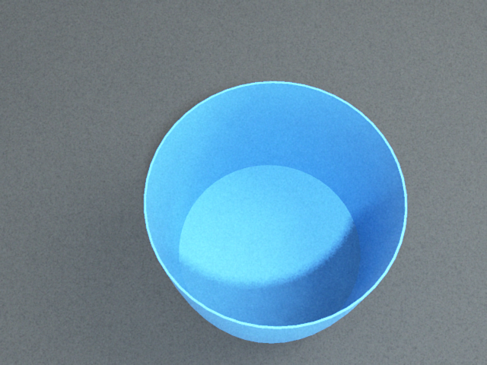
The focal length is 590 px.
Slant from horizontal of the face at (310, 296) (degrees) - 0°
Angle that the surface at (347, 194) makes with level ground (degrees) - 84°
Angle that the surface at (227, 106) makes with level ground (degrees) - 90°
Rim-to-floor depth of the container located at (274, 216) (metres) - 0.104 m
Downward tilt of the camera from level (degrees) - 68°
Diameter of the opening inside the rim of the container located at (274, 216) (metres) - 0.132 m
